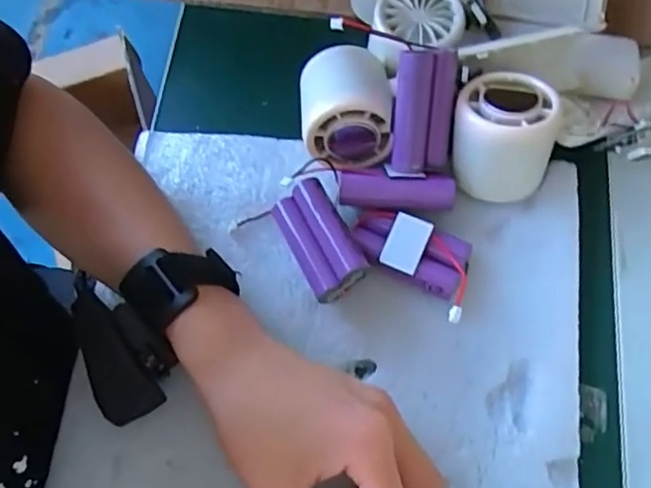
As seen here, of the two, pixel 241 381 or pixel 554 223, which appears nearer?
pixel 241 381

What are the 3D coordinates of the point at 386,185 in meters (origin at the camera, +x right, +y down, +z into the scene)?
(0.035, -0.033, 0.341)

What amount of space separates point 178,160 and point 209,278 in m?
0.11

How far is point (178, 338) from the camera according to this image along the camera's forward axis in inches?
11.27

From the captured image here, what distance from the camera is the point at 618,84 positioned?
1.196ft

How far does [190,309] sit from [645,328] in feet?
0.84

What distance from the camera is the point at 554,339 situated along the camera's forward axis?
1.102 feet

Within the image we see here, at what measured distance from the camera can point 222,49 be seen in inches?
20.51

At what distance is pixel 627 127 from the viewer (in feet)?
1.14

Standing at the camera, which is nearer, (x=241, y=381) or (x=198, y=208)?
(x=241, y=381)

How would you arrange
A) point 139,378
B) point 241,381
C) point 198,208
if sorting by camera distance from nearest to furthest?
point 241,381 < point 139,378 < point 198,208

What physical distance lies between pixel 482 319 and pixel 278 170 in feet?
0.50

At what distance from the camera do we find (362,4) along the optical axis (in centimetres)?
38.3

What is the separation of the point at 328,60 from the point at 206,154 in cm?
9.9

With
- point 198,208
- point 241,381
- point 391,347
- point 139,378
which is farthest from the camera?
point 198,208

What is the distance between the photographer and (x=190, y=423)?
1.053 ft

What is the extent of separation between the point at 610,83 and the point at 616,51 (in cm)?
2.3

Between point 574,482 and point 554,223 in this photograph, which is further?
point 554,223

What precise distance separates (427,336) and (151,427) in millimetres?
158

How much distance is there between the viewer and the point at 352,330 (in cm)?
34.3

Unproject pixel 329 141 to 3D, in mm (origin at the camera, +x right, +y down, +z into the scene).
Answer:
(3, -61, 358)

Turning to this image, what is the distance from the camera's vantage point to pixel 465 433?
32.2 centimetres

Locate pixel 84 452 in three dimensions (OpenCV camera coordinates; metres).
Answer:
(-0.131, 0.113, 0.325)
